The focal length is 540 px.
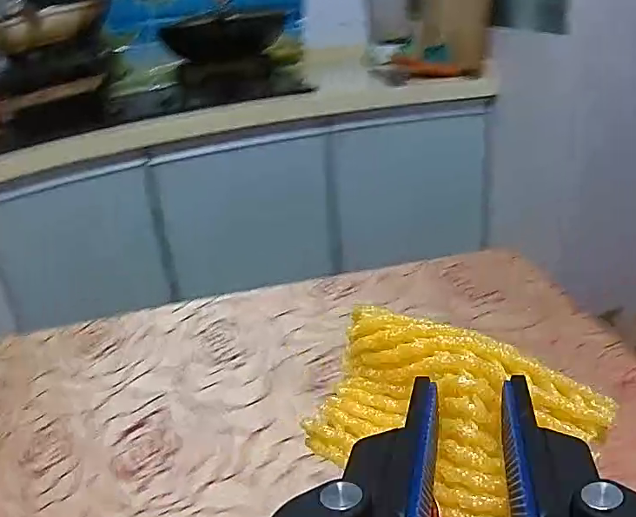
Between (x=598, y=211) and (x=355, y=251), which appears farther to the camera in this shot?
(x=355, y=251)

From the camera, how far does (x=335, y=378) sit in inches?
17.29

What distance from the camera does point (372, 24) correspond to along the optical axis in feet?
4.877

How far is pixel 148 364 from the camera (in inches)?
19.00

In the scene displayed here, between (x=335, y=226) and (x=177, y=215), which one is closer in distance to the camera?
(x=177, y=215)

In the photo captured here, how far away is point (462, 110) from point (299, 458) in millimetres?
933

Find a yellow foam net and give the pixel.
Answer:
[454,382]

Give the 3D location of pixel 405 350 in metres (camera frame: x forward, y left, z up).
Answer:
(0.128, -0.021, -0.022)

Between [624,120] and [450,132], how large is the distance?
14.81 inches

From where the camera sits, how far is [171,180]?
0.999 metres

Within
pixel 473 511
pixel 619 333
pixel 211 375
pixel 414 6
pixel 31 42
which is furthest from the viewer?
pixel 414 6

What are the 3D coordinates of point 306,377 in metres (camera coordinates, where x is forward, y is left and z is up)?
(0.445, 0.012, -0.099)

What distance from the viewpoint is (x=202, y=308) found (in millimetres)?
559

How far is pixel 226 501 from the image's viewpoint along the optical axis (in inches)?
13.23

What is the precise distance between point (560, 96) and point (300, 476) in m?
0.859

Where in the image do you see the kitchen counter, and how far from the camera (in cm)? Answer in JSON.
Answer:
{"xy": [134, 140], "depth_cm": 95.1}

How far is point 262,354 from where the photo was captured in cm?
48.0

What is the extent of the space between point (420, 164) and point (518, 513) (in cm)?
110.2

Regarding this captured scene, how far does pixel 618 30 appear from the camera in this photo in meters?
0.822
